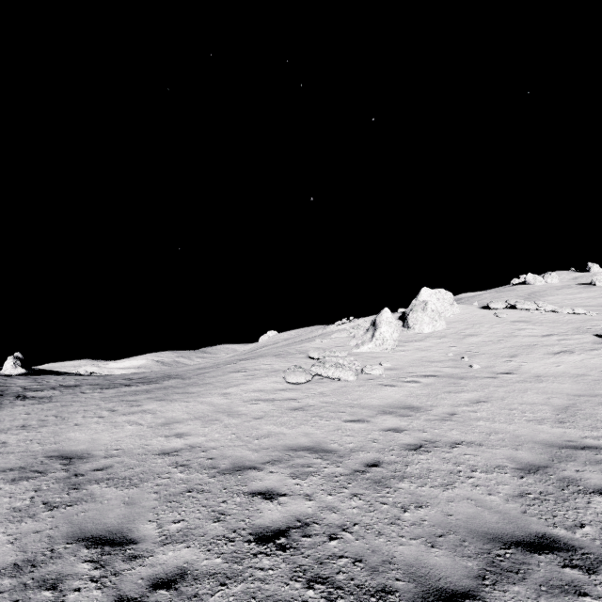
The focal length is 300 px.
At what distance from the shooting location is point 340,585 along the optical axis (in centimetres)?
340

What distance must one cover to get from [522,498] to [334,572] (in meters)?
3.58

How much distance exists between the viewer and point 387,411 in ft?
31.2

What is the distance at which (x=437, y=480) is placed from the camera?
5.63 m

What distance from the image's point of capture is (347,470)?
6.05 metres

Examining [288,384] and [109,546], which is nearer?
[109,546]

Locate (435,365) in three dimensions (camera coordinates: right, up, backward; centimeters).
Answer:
(651, -311, -1452)

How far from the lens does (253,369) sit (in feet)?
53.1

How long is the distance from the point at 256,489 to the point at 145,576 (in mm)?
2105

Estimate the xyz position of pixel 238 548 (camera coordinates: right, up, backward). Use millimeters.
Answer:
(-840, -3329, -4043)

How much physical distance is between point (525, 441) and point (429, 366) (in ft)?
24.1

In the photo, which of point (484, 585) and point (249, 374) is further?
point (249, 374)

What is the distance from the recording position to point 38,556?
157 inches

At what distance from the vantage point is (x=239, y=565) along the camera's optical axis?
3.75 metres

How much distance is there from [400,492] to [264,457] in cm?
296

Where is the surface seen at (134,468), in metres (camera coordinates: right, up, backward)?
(-3.61, -3.63, -6.51)

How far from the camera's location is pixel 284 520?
459 centimetres

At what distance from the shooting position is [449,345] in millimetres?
17234

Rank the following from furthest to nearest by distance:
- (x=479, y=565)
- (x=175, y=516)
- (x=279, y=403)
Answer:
(x=279, y=403) > (x=175, y=516) > (x=479, y=565)

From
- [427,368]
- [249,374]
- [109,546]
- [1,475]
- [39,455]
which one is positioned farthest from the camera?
[249,374]

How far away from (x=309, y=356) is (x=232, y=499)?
1166cm

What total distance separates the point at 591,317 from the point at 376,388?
56.2 feet

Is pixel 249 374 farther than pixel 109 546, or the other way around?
pixel 249 374
